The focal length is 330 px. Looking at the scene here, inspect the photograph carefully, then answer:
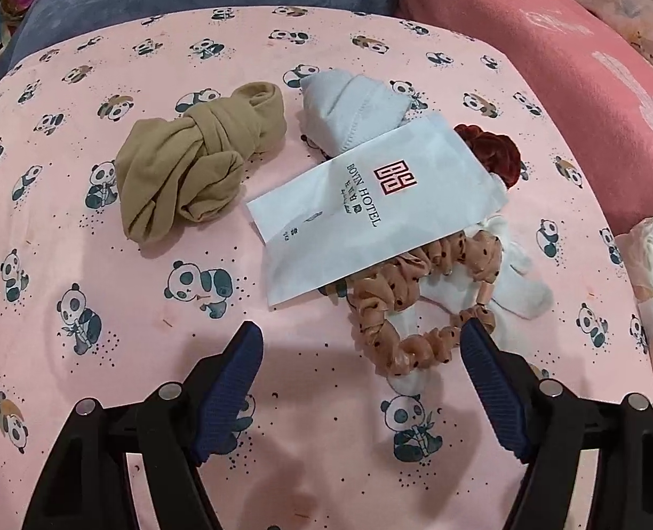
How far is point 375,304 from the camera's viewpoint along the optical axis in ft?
0.443

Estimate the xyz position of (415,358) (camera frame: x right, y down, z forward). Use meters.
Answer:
(0.037, 0.040, 0.132)

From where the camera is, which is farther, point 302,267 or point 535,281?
point 535,281

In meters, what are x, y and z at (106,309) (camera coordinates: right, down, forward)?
(-0.112, 0.025, 0.138)

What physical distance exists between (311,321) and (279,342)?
0.059 feet

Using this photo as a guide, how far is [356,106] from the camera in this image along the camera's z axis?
0.156m

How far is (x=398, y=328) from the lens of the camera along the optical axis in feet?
0.507

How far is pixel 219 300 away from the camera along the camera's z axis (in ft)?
0.490

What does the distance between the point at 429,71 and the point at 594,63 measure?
28.7cm

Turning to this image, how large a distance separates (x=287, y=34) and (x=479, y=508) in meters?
0.369

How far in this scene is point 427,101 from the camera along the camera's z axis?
225 millimetres

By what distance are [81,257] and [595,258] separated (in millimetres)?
344

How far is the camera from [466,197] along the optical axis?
0.399 feet

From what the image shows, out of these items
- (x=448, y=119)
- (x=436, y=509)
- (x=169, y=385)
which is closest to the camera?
(x=169, y=385)

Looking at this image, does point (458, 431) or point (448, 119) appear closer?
point (458, 431)

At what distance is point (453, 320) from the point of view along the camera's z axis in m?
0.157

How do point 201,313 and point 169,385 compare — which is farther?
point 201,313

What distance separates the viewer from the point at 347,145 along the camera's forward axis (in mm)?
157

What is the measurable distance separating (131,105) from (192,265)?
14.3 centimetres

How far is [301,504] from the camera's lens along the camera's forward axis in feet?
0.389

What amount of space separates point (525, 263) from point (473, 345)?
0.365 ft

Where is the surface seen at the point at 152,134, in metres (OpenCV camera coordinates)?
(-0.085, -0.059, 0.132)

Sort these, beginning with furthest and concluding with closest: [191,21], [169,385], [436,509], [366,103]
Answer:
[191,21] > [366,103] > [436,509] > [169,385]
